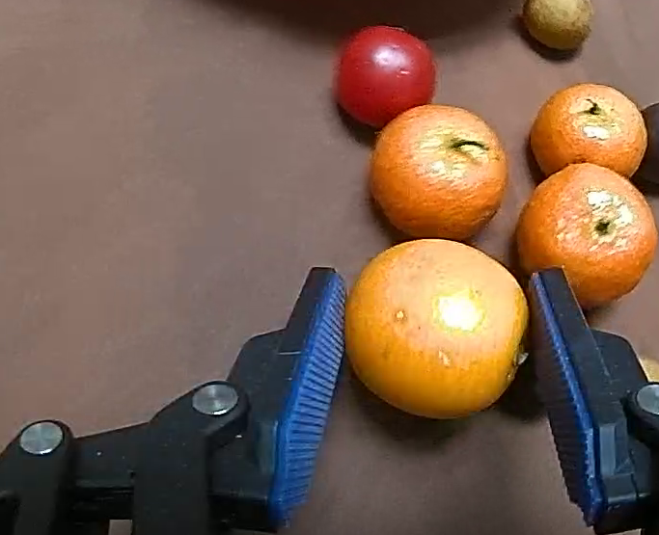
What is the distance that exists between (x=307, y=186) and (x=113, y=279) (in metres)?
0.06

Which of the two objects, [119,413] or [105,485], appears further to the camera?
[119,413]

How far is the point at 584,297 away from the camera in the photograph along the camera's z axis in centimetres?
15.2

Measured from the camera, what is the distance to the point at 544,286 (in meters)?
0.11

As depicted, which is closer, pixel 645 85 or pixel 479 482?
pixel 479 482

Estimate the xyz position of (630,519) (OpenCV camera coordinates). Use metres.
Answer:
(0.038, 0.037, 0.069)

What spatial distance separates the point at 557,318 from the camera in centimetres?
10.3

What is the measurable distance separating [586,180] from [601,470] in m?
0.10

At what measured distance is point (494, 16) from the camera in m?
0.22

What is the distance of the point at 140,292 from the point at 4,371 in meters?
0.05

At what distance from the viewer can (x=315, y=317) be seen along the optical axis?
11.2 cm

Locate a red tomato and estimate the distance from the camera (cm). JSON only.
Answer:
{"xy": [385, 74], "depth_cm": 16.7}

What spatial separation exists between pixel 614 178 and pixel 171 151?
0.13 m

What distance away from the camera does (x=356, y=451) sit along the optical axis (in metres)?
0.15

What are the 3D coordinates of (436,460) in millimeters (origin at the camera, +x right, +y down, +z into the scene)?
(26, 51, 149)

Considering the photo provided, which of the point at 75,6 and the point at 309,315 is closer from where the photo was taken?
the point at 309,315

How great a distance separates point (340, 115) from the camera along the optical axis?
188 mm

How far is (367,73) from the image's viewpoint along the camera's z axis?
0.17 metres
